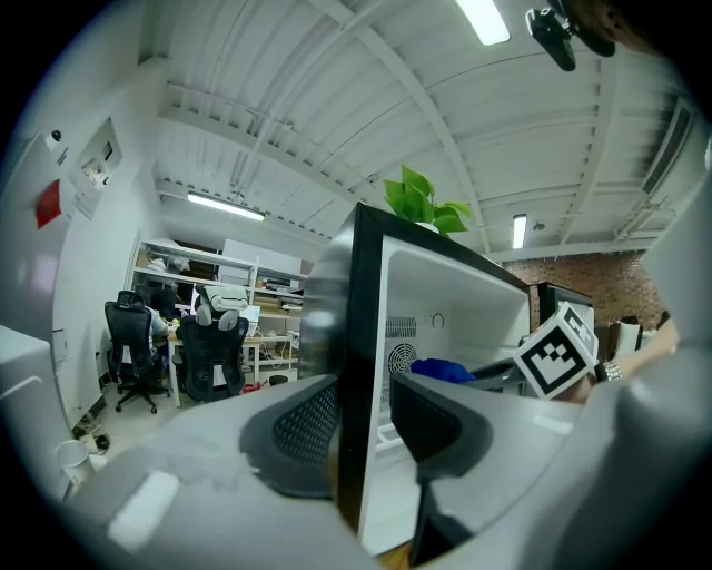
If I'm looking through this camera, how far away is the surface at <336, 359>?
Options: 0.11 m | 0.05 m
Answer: 0.11 m
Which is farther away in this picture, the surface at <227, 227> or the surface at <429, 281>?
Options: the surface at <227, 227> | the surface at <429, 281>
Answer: the surface at <227, 227>
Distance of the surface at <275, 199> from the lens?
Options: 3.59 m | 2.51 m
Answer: 2.51 m
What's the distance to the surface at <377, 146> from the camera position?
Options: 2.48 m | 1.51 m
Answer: 1.51 m
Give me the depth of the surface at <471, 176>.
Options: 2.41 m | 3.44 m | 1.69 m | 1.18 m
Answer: 1.69 m
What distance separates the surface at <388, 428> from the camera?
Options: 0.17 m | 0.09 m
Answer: 0.17 m
